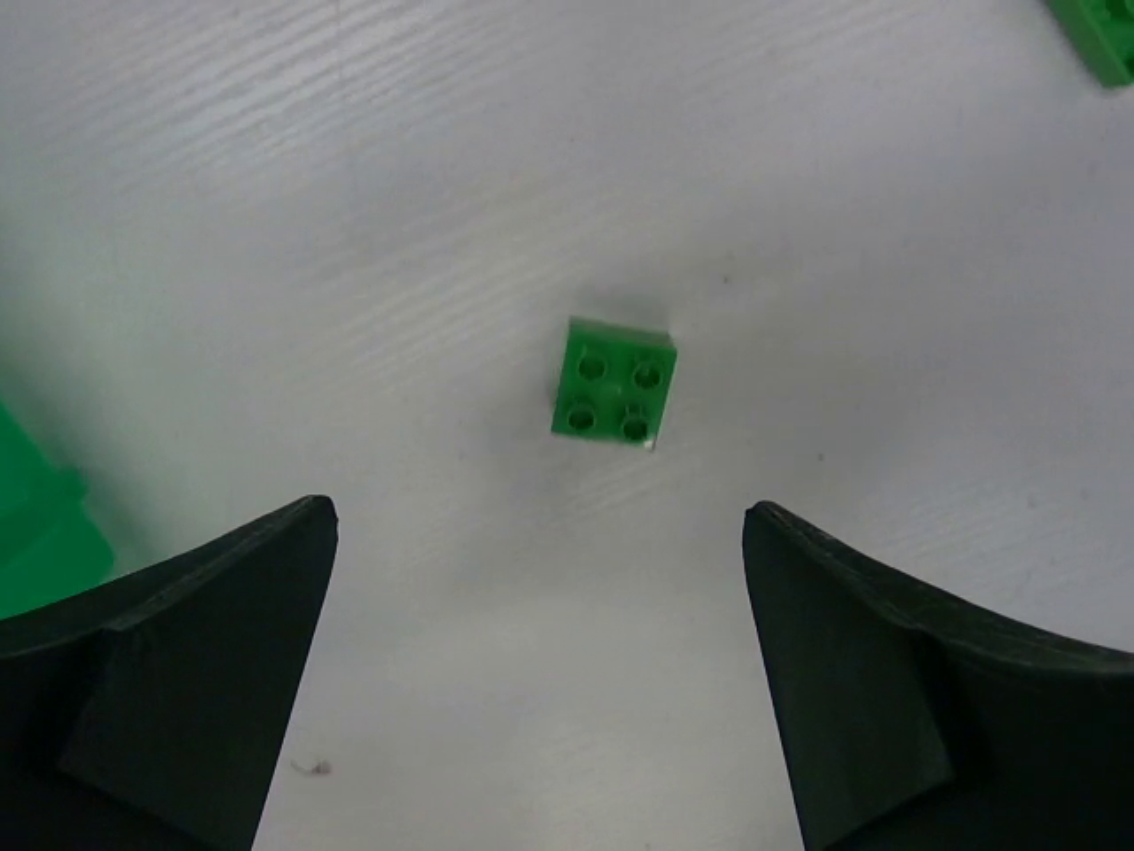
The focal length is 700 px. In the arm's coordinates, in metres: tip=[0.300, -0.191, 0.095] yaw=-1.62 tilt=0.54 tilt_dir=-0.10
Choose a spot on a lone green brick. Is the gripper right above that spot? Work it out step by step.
Lone green brick: at (613, 383)
Where the gripper would land: (537, 407)
Error right in the image ≈ 0.022 m
Error up in the image ≈ 0.013 m
Image right, in the arm's axes = (cos(yaw), sin(yaw)) = (cos(-1.62), sin(-1.62)) = (-0.049, -0.999)
Image up, in the arm's axes = (-sin(yaw), cos(yaw)) = (0.999, -0.049)
Move = error right · image right + error up · image up = 0.022 · (-0.049, -0.999) + 0.013 · (0.999, -0.049) = (0.012, -0.023) m
Goal = tip + move = (0.300, -0.191) + (0.012, -0.023) = (0.312, -0.214) m
Length of the move = √(0.012² + (-0.023)²) = 0.026 m
Lined up (within 0.02 m)? 0.026 ≥ 0.02, so no
